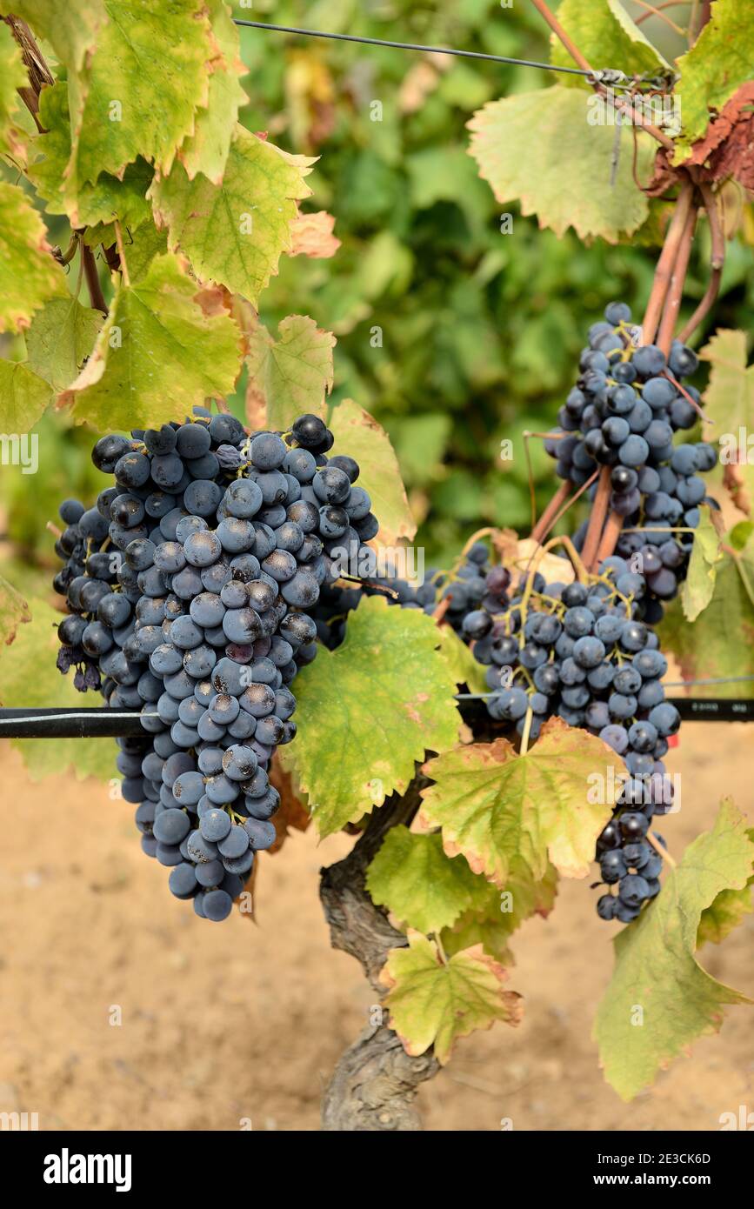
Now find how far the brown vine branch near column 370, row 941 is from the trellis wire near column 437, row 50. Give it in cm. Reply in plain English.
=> The distance from the trellis wire near column 437, row 50 to the brown vine branch near column 370, row 941 is 43.9 centimeters.
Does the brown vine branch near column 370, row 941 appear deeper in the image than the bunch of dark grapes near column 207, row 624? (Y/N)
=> Y
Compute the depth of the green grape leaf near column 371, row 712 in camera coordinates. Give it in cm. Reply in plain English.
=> The z-distance from the camera to the green grape leaf near column 371, row 712 is 82.1 centimeters.
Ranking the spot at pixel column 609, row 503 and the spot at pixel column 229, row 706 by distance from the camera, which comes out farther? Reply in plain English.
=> Checking the spot at pixel column 609, row 503 against the spot at pixel column 229, row 706, the farther from the camera turns out to be the spot at pixel column 609, row 503.
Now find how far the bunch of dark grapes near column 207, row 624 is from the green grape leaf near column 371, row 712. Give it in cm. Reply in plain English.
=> In the real scene, the green grape leaf near column 371, row 712 and the bunch of dark grapes near column 207, row 624 are separated by 10.6 centimeters, point to point.
